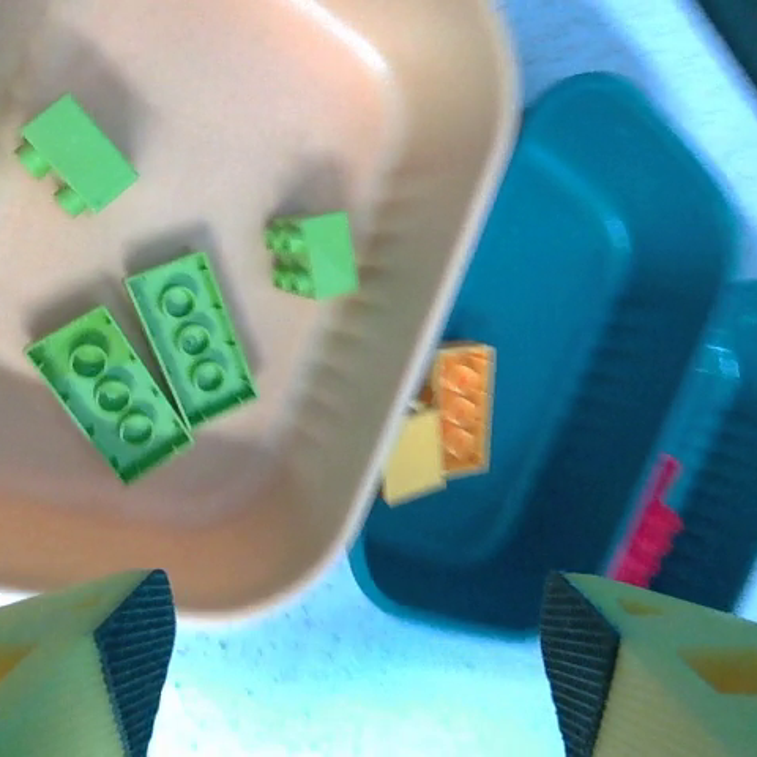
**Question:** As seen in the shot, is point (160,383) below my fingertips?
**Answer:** No.

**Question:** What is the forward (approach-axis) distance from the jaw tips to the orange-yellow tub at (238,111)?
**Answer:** 19.1 cm.

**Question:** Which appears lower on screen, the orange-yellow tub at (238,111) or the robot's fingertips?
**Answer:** The robot's fingertips.

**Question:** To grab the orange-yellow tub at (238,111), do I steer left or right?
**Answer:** Left.

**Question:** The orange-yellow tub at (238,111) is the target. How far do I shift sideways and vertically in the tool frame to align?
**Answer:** 4.7 cm left; 5.7 cm up.

